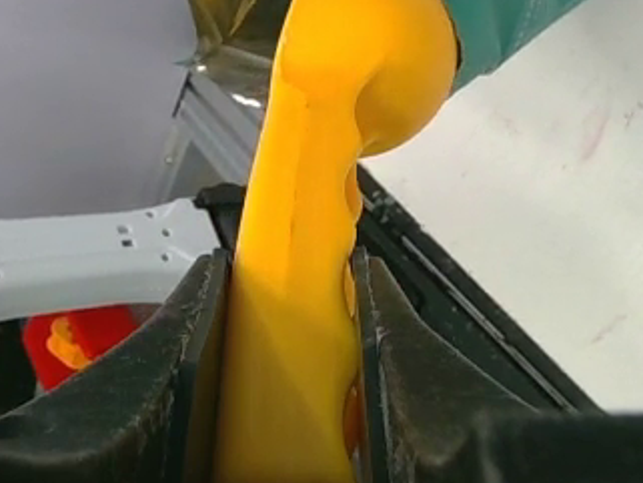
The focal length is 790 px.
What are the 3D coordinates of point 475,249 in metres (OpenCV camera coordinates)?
(0.112, 0.005, 0.572)

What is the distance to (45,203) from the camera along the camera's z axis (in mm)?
855

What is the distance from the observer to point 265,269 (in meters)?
0.140

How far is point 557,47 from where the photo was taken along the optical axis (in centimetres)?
51.1

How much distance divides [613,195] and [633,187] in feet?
0.047

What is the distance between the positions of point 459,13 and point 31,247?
34.7cm

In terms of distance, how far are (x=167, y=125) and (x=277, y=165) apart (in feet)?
2.444

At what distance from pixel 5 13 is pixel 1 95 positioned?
0.085 metres

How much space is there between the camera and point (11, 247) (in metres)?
0.478

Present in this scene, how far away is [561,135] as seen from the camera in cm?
51.3

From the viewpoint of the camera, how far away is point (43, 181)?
32.80 inches

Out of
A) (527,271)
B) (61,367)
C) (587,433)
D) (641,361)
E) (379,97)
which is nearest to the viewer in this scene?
(587,433)

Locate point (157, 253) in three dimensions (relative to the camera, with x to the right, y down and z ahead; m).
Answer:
(-0.109, 0.007, 0.528)

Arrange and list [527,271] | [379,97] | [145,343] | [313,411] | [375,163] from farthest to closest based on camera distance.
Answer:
[375,163], [527,271], [379,97], [313,411], [145,343]

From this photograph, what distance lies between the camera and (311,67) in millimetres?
184

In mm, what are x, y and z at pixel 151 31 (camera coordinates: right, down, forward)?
(-173, -214, 786)

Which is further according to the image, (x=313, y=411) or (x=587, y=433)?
(x=313, y=411)

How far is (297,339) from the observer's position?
130mm

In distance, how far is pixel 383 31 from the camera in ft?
0.643

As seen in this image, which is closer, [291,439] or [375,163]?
[291,439]

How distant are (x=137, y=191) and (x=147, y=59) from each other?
0.175m

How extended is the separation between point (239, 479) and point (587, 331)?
0.432 meters

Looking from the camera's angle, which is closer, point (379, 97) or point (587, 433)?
point (587, 433)
